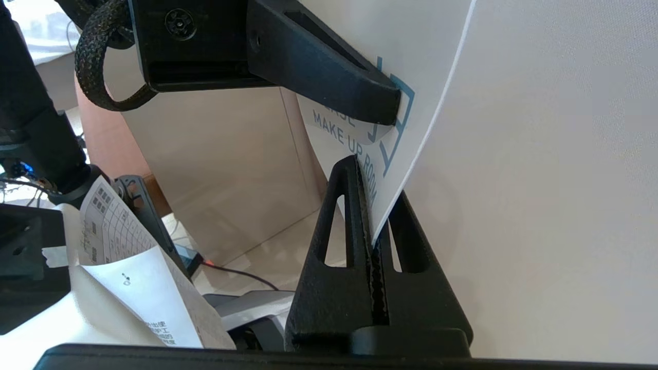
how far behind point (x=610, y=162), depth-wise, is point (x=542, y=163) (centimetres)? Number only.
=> 6.1
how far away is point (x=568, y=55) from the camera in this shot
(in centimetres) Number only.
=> 28.7
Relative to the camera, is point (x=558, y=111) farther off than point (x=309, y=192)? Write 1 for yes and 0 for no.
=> 0
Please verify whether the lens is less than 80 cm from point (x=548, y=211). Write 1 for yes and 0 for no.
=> 1
